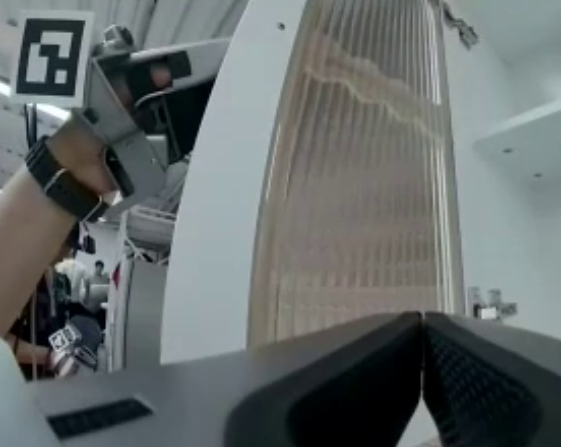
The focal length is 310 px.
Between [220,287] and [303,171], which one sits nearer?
[220,287]

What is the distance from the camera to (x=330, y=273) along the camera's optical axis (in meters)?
0.224

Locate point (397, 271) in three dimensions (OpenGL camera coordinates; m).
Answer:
(0.094, -0.043, -0.248)

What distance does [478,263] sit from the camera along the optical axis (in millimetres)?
289

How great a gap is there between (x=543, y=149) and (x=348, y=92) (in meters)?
0.290

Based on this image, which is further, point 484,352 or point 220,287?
point 220,287

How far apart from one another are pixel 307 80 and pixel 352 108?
47 mm

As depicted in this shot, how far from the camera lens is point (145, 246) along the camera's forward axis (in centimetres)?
525.6

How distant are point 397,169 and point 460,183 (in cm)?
10.0

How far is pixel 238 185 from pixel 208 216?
27 millimetres

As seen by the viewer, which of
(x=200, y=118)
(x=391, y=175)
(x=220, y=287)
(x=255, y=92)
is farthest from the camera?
(x=200, y=118)

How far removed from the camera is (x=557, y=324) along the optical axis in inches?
13.85

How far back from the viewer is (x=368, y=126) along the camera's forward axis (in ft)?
0.852

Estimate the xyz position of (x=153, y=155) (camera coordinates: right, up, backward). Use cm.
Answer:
(-10.3, 5.0, -26.0)

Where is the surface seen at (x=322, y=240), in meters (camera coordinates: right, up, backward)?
(0.029, -0.013, -0.225)

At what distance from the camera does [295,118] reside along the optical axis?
0.757ft

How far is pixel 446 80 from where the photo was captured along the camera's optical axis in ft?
1.073

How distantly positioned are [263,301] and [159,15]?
2299 millimetres

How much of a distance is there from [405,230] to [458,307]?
0.322 feet

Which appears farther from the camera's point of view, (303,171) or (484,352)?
(303,171)

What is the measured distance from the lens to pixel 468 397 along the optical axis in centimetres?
7.4

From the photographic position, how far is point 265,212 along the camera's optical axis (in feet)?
0.693

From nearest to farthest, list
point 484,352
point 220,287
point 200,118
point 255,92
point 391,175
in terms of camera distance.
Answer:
point 484,352, point 220,287, point 255,92, point 391,175, point 200,118
